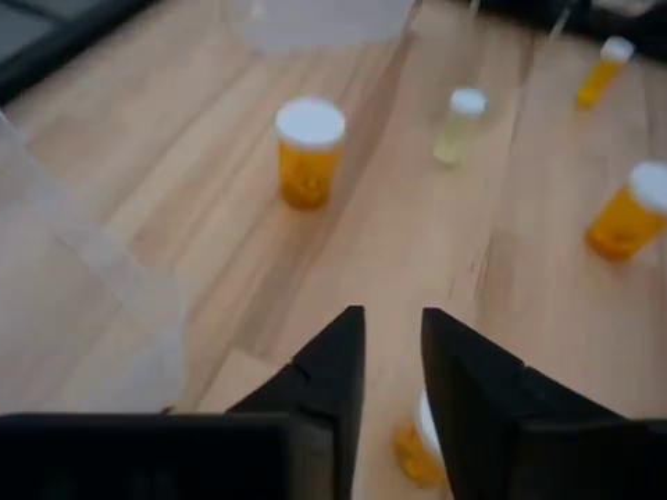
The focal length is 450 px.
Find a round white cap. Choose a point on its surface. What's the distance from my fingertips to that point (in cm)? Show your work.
Where the fingertips would meet: at (400, 332), depth ≈ 11.0 cm
Round white cap: at (468, 99), depth ≈ 33.8 cm
Ahead = object depth - fingertip depth = 33.8 - 11.0 = 22.8 cm
Right of the fingertips ≈ 7.3 cm
Down from the fingertips ≈ -13.6 cm
Distance = √(ahead² + right² + down²) = √(22.8² + 7.3² + (-13.6)²) = 27.5 cm
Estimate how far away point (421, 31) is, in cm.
51.0
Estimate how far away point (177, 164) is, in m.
0.34
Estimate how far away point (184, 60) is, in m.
0.41
